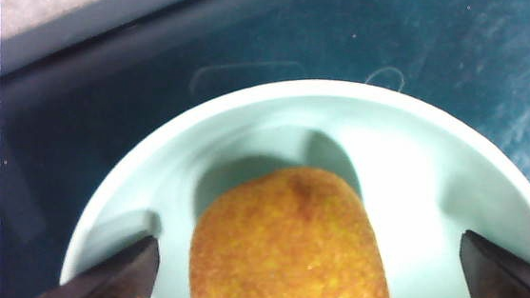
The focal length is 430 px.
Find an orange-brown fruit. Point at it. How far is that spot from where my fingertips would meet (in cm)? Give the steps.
Where the fingertips would meet: pixel (315, 245), depth ≈ 12.3 cm
Orange-brown fruit: pixel (290, 269), depth ≈ 10.8 cm
Forward = object depth − fingertip depth = 10.8 − 12.3 = -1.5 cm
Right of the fingertips ≈ -0.6 cm
Down from the fingertips ≈ 0.3 cm
Total distance = √(forward² + right² + down²) = √((-1.5)² + (-0.6)² + 0.3²) = 1.6 cm
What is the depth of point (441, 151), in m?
0.121
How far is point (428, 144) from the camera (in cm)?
12.3
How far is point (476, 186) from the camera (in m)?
0.117
